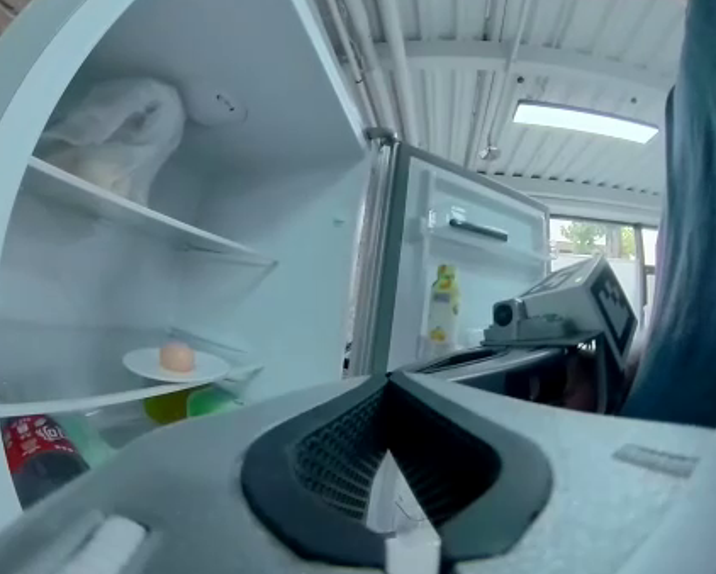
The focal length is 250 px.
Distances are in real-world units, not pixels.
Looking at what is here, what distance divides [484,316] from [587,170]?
3.179 metres

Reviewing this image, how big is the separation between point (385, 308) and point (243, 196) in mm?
395

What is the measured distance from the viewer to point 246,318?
499 millimetres

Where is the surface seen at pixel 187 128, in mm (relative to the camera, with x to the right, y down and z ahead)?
(-323, -276, 379)

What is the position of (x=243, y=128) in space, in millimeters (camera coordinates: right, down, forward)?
(-208, -268, 384)

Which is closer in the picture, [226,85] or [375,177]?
[226,85]

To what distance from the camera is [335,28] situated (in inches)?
38.20

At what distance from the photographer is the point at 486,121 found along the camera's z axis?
5.977 ft

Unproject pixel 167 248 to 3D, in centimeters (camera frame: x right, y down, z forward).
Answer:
(-43.9, -7.4, 52.6)

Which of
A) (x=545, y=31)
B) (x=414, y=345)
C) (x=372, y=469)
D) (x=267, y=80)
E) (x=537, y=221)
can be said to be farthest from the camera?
(x=545, y=31)

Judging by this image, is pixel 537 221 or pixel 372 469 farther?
pixel 537 221

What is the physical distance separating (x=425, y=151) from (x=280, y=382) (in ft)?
1.725

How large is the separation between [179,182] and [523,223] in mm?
823

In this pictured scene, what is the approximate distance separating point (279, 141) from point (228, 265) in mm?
272

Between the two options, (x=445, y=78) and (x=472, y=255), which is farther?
(x=445, y=78)

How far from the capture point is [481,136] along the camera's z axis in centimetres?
204.5

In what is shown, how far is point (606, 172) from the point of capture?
6.446 ft

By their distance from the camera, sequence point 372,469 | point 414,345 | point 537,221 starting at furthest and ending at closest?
point 537,221, point 414,345, point 372,469

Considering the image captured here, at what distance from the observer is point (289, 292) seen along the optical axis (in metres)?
0.478

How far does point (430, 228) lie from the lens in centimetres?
41.9

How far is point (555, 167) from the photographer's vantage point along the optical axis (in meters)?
2.187

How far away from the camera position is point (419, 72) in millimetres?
1496

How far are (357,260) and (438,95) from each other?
2.087 m
